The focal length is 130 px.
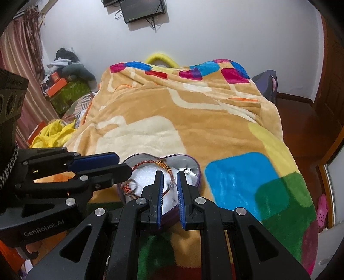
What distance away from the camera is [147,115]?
266 mm

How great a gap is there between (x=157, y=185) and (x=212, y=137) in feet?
0.46

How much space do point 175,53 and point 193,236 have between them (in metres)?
1.38

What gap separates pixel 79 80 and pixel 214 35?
1.62 metres

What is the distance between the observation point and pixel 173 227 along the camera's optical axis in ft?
0.40

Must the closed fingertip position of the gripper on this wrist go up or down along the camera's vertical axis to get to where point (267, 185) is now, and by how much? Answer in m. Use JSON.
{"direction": "down", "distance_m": 0.019}

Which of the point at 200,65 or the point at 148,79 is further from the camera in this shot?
the point at 200,65

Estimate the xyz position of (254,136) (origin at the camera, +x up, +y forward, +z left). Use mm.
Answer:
(10, 189, -144)

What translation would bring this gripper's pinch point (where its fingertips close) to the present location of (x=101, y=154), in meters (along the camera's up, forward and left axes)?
(0.024, 0.002, 0.072)

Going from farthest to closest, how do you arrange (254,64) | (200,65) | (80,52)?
(80,52) > (254,64) > (200,65)

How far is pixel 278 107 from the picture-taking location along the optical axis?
3.332 ft

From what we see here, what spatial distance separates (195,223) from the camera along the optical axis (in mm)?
65

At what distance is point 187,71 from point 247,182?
0.62m

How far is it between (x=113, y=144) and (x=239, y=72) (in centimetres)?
57.6

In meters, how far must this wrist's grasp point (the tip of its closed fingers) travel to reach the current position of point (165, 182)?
0.02

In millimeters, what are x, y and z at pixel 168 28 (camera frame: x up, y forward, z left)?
(1062, 897, -2)

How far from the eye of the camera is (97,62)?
1.23m

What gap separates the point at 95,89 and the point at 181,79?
59.80 inches

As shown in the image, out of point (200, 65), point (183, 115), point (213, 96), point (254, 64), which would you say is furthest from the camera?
point (254, 64)

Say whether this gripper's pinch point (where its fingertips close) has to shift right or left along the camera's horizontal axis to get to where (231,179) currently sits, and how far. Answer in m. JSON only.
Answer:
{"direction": "right", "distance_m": 0.081}

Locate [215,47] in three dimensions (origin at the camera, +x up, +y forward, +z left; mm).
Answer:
(895, 965, -450)

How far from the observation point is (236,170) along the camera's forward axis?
158 millimetres

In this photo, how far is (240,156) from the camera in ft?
0.56

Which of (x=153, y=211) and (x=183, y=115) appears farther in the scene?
(x=183, y=115)

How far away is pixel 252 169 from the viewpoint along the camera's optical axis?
15.3cm

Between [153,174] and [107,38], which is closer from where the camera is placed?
[153,174]

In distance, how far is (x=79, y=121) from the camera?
0.61 metres
